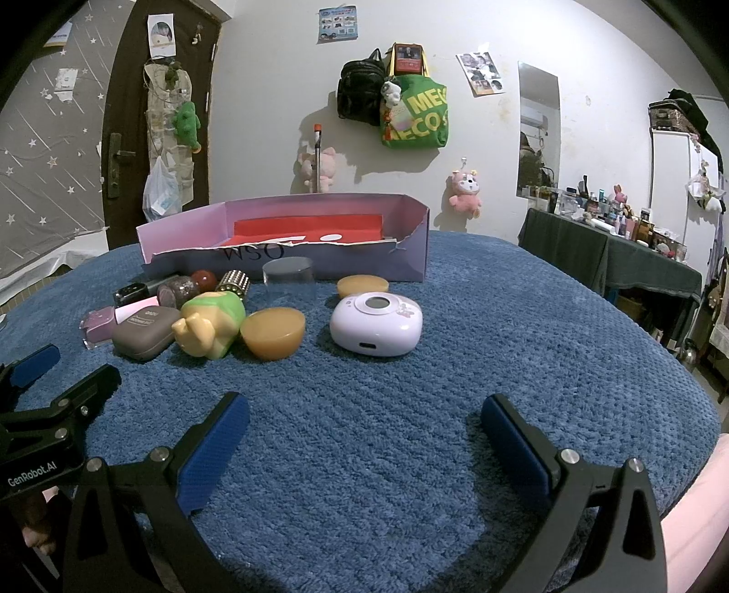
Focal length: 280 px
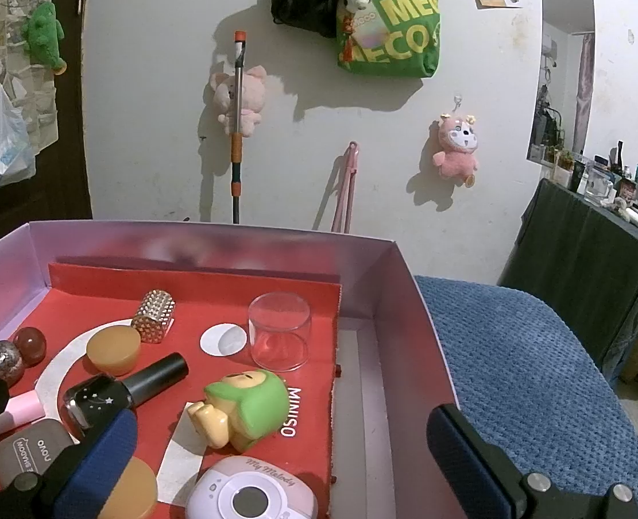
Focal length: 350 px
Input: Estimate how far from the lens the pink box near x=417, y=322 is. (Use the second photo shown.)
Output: About 0.169 m.
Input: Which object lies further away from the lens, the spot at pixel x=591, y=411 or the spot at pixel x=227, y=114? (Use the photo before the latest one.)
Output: Farther: the spot at pixel x=227, y=114
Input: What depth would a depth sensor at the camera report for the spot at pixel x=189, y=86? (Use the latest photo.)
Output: I'd estimate 1.096 m.
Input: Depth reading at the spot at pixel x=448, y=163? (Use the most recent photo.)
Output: Looks like 1.108 m.
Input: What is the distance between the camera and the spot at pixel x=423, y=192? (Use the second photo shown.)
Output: It's about 1.264 m away.
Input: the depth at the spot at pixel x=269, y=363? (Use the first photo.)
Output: About 0.141 m.
